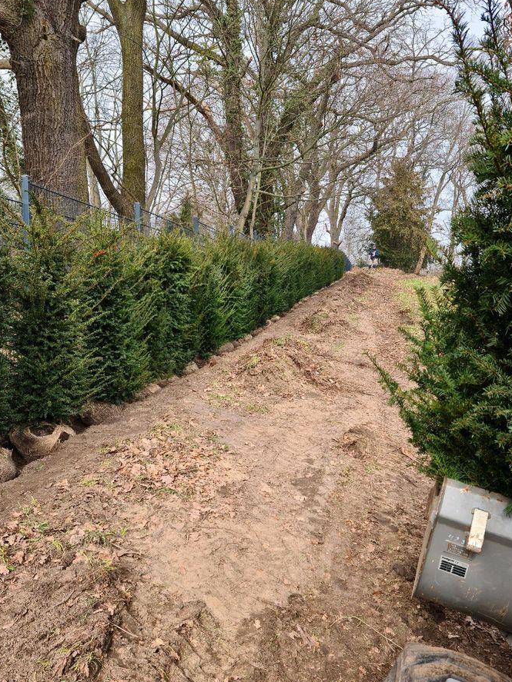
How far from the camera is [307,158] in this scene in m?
18.6

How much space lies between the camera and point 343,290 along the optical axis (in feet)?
69.7

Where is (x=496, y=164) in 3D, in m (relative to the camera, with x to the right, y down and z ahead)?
(1.01, -0.74, 2.08)

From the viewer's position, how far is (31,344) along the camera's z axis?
15.2 ft

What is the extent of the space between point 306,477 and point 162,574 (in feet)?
6.34

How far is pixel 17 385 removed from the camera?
15.0 feet

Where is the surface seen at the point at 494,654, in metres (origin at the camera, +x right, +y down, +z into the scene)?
(1.33, 1.75, 2.71)

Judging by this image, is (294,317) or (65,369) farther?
(294,317)

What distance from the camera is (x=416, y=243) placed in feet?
113

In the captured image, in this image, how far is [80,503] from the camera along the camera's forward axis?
3.59m

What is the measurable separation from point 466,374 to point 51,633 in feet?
7.79

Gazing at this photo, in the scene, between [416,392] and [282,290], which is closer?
[416,392]

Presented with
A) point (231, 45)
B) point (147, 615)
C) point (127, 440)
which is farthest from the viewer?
point (231, 45)

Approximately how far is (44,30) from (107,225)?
13.9ft

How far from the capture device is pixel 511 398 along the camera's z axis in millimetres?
2049

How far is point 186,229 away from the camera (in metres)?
11.5

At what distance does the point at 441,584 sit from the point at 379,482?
8.55ft

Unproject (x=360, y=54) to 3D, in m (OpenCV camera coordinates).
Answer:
(3.60, -9.88, 17.09)

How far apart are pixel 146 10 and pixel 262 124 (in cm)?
410

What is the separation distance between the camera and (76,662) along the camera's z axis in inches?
89.7

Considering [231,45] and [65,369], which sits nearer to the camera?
[65,369]

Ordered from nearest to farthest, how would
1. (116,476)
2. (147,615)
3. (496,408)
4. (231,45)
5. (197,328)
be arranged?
(496,408) → (147,615) → (116,476) → (197,328) → (231,45)

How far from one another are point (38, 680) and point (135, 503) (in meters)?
1.58
